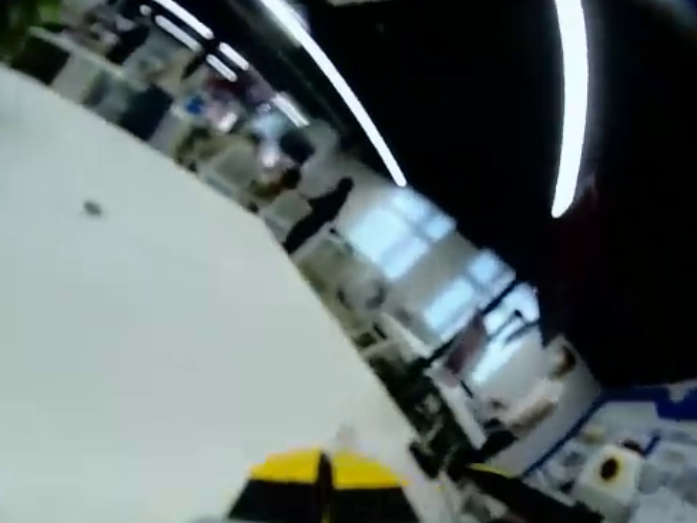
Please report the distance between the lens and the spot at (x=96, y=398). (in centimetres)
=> 13.9 cm
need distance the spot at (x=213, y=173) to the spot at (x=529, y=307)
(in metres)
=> 3.882 m
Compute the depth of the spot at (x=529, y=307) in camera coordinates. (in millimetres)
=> 3386 mm
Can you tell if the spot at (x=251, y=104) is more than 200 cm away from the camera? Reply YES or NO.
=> YES
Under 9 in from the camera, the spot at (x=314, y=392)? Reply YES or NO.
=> NO
